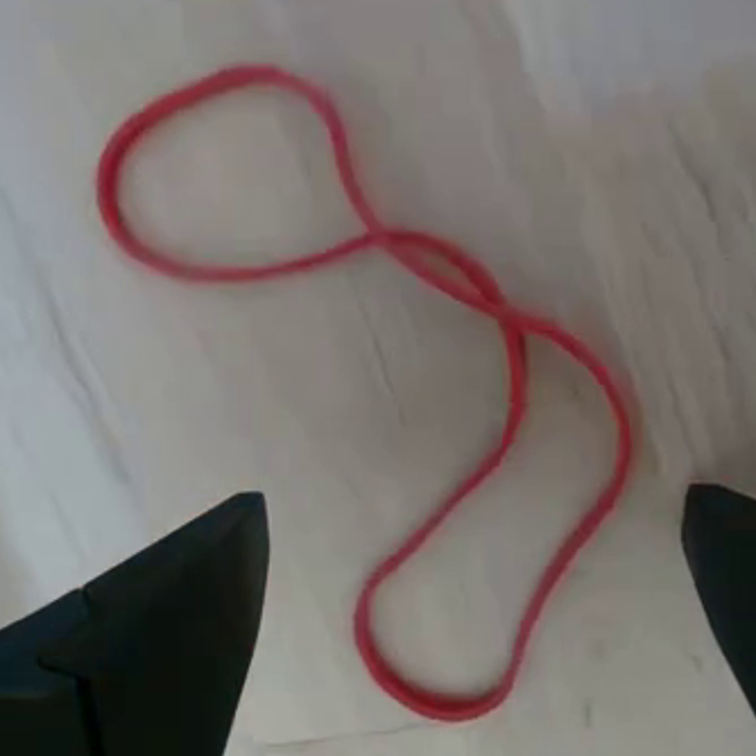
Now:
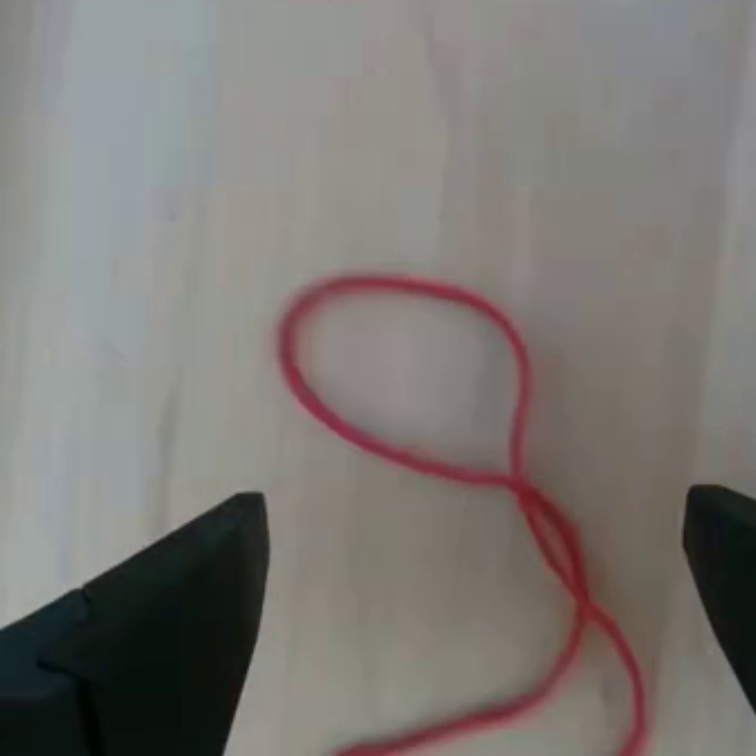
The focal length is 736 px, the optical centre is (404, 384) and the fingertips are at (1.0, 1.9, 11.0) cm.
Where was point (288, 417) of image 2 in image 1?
[156, 295]
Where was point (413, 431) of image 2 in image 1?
[267, 247]
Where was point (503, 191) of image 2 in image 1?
out of view
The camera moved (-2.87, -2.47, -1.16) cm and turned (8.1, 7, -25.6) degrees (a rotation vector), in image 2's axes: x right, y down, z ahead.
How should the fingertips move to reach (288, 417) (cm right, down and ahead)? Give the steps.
In image 1: (156, 295)
Lens distortion: small
Without the rotation = (156, 295) rotated by (-8.1, -7, 25.6) degrees = (102, 273)
Shift in x = 102 - 288 = -186 px
Pixels from centre = 102 - 404 = -302 px
Depth = (focal length * move right - pixels from centre * move ahead) / shift = (736 * (-2.87) - (-302) * (-1.16)) / (-186) = (-2112.32 - 350.32) / (-186) = -2462.64 / (-186) = 13.2 cm
Right of the camera = (x - centre x) * depth / focal length = (288 - 404) * 13.2 / 736 = -2.1 cm
Down from the camera = (y - centre y) * depth / focal length = (417 - 384) * 13.2 / 736 = 0.6 cm
Offset = (right, down, depth) - fingertips = (-2.1, 0.6, 13.2) - (1.0, 1.9, 11.0) = (-3.1, -1.3, 2.2) cm
Between the fingers? no
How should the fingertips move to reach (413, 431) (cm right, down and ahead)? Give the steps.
In image 1: (267, 247)
Lens distortion: small
Without the rotation = (267, 247) rotated by (-8.1, -7, 25.6) degrees = (229, 282)
Shift in x = 229 - 413 = -184 px
Pixels from centre = 229 - 404 = -175 px
Depth = (focal length * move right - pixels from centre * move ahead) / shift = (736 * (-2.87) - (-175) * (-1.16)) / (-184) = (-2112.32 - 203) / (-184) = -2315.32 / (-184) = 12.6 cm
Right of the camera = (x - centre x) * depth / focal length = (413 - 404) * 12.6 / 736 = 0.2 cm
Down from the camera = (y - centre y) * depth / focal length = (431 - 384) * 12.6 / 736 = 0.8 cm
Offset = (right, down, depth) - fingertips = (0.2, 0.8, 12.6) - (1.0, 1.9, 11.0) = (-0.8, -1.1, 1.6) cm
Between the fingers? no
